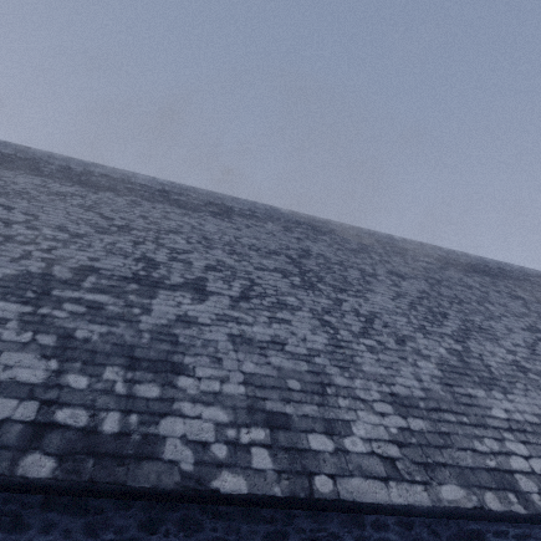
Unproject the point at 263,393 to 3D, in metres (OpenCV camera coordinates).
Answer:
(-0.12, 1.80, 5.64)

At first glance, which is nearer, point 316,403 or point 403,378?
point 316,403

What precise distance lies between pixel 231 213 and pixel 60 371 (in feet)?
24.1

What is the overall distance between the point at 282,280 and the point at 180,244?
2.41 metres

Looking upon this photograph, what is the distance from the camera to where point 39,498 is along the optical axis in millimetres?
3851

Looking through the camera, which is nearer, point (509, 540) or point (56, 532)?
point (56, 532)

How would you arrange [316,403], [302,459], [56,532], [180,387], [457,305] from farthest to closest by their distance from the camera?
[457,305] > [316,403] > [180,387] > [302,459] > [56,532]

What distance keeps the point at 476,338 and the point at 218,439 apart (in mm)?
6808

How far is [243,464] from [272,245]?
643 centimetres

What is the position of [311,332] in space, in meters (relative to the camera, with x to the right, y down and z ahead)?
(0.74, 1.17, 7.28)

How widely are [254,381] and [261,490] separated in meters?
1.70

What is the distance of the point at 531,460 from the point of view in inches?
244

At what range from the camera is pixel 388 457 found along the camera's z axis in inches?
211

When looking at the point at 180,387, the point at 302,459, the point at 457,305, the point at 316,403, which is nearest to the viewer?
the point at 302,459

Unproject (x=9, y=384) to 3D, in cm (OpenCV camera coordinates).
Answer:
(-311, 137, 451)

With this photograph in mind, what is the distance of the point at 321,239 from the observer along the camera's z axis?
11.7 meters

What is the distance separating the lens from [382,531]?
15.8 ft

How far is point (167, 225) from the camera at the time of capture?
9.54 m

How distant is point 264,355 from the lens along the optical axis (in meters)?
6.36

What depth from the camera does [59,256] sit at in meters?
7.09

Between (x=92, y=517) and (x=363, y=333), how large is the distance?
5.51m

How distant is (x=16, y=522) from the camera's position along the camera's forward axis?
3737 millimetres

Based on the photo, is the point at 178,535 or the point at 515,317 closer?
the point at 178,535
